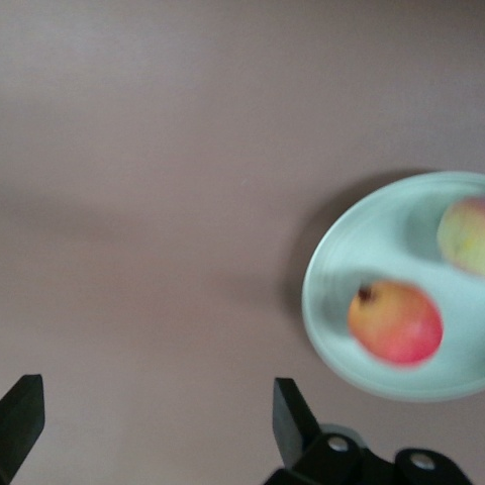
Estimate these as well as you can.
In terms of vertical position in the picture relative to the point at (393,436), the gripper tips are further up.
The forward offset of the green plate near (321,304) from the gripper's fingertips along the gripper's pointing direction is 9.0 inches.
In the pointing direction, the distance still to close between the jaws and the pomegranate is 6.5 inches.
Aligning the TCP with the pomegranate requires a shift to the right.
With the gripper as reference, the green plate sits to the right.
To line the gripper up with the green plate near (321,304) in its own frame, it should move 5.9 inches right and 1.1 inches down.
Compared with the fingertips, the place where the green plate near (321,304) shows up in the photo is higher.
